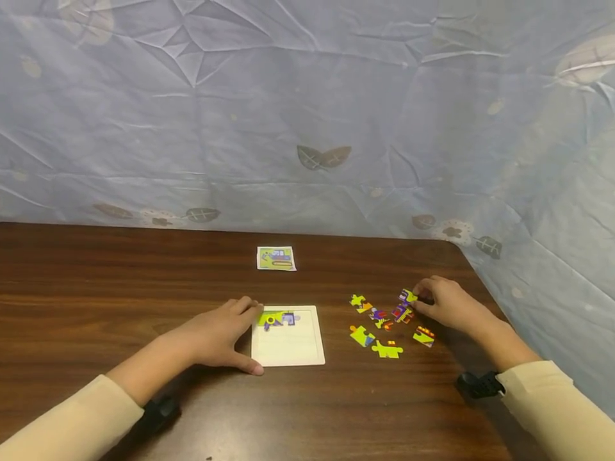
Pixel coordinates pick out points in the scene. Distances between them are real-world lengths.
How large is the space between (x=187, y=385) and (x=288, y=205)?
0.370 metres

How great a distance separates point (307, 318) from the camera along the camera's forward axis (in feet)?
1.700

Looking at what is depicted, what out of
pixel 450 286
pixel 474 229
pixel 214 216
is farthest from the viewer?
pixel 474 229

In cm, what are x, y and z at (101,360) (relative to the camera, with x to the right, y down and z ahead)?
(-29.1, 20.4, 42.0)

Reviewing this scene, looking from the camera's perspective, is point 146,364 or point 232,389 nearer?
point 146,364

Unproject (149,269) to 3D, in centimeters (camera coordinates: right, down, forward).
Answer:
(-29.7, 8.2, 56.2)

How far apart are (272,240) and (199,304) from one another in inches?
8.49

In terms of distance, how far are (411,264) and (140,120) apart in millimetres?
577

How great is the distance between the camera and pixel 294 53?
15.08 inches

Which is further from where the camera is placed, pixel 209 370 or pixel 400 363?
pixel 400 363

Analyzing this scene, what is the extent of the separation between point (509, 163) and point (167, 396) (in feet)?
2.146

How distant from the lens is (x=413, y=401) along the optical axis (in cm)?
43.7

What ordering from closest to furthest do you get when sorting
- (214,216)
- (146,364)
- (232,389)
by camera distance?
1. (146,364)
2. (232,389)
3. (214,216)

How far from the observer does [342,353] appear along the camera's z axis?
481 mm

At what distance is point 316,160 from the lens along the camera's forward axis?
1.709 ft

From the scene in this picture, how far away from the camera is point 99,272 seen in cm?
54.6

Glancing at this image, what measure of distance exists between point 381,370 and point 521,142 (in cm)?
45.4

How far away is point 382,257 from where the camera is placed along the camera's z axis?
668mm

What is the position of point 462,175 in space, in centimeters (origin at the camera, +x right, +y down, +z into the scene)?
(28.2, -11.1, 58.1)

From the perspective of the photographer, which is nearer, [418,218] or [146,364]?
[146,364]

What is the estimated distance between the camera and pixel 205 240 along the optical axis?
63.3 cm

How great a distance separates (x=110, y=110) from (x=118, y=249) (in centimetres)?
30.6

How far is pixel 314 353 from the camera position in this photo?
469 millimetres
